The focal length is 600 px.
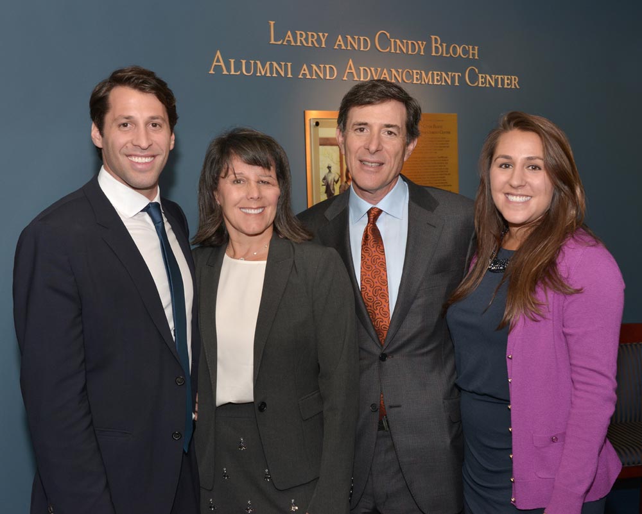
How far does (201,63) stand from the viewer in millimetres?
3047

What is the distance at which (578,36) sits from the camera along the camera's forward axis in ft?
13.0

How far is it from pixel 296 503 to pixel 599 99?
3.43 metres

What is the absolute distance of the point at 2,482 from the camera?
2.80 metres

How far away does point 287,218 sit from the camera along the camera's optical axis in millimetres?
2291

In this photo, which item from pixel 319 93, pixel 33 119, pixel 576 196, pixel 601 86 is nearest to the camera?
pixel 576 196

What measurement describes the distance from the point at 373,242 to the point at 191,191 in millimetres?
1215

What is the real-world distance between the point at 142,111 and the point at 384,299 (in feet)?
3.61

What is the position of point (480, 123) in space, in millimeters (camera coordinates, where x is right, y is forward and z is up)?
(1007, 3770, 843)

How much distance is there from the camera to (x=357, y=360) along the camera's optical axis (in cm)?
209

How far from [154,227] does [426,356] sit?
3.59 feet

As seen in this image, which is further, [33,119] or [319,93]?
[319,93]

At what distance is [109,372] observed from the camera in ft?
6.03

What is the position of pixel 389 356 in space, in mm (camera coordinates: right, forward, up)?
(252, 2205, -367)

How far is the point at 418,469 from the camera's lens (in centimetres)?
219

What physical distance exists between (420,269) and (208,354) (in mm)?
839

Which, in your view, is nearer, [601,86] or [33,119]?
[33,119]

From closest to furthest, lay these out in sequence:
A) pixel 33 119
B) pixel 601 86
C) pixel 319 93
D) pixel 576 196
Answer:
pixel 576 196 < pixel 33 119 < pixel 319 93 < pixel 601 86

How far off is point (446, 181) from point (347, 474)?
7.07ft

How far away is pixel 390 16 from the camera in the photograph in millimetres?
3467

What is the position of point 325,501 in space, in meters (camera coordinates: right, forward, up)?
(0.01, 1.97, -0.81)

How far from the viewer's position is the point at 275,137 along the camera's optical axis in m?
3.25

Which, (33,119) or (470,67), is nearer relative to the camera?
(33,119)
